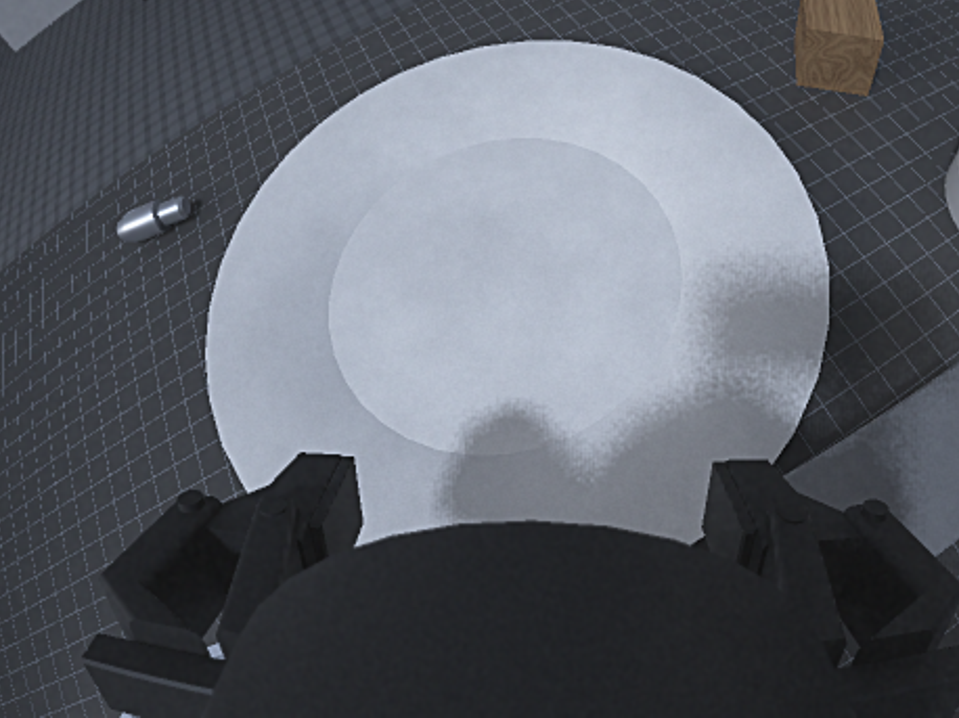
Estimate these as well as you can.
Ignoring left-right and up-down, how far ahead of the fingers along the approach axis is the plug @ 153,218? 15.0 cm
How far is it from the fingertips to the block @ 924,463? 10.5 cm
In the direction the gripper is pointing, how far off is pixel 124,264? 15.2 cm
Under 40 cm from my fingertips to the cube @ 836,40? yes
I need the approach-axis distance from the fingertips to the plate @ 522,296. 10.1 cm
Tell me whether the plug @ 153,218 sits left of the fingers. yes
